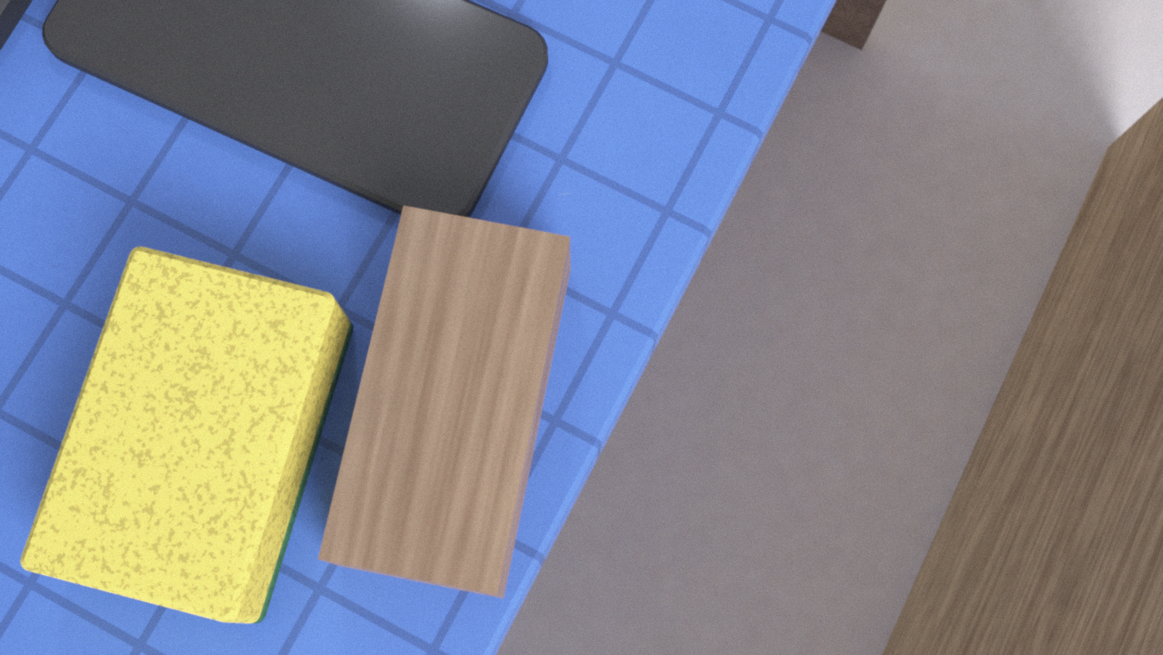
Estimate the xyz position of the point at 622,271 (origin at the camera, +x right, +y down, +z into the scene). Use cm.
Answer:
(1.3, -1.8, 39.6)

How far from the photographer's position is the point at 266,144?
0.397 metres

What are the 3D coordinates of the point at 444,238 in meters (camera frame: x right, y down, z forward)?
(-0.041, -0.026, 0.363)

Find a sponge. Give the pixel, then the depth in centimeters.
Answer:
(192, 438), 34.7 centimeters

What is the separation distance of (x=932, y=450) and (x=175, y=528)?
107.7 centimetres

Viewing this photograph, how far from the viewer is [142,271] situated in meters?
0.359

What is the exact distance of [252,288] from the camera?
35.7 cm

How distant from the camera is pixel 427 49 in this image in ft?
1.331

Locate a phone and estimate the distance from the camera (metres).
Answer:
[326, 83], 0.402 metres

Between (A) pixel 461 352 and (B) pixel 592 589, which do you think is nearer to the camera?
(A) pixel 461 352

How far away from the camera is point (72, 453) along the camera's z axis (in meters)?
0.345

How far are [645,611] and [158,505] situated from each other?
0.964 m

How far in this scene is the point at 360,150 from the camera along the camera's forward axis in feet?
1.302

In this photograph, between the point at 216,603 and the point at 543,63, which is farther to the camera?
the point at 543,63

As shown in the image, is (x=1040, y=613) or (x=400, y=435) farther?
(x=1040, y=613)

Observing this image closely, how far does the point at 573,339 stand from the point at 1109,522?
58.1 centimetres

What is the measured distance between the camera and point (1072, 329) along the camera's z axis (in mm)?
1156

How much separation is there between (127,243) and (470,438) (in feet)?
0.455

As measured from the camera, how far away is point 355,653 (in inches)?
14.41
